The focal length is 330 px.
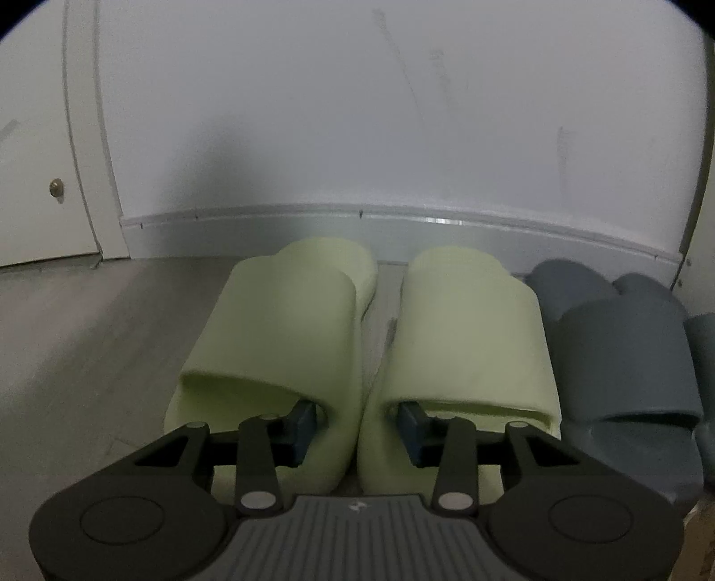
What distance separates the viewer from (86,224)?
367 millimetres

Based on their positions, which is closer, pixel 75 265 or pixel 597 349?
pixel 597 349

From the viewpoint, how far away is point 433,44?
0.21m

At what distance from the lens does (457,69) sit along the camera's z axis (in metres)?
0.22

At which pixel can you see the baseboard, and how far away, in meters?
[402,224], 0.318 meters

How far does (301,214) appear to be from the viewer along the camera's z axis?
330 millimetres

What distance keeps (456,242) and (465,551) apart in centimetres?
31.3

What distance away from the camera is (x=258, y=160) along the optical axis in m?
0.31

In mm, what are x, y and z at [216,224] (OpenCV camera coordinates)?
(-159, -114, 347)

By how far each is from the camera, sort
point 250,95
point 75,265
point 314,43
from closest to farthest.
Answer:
point 314,43
point 250,95
point 75,265

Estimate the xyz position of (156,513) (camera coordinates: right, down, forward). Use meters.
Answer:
(-0.036, 0.034, 0.045)

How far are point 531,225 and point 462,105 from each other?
0.14 m

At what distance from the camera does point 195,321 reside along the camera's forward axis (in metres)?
0.28

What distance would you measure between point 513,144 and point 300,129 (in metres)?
0.20

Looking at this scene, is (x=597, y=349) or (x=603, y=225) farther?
(x=603, y=225)

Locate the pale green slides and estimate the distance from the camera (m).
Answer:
(305, 328), 0.144 m

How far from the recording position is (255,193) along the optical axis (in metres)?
0.33

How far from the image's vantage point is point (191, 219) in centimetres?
34.8

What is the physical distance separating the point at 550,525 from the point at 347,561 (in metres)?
0.04
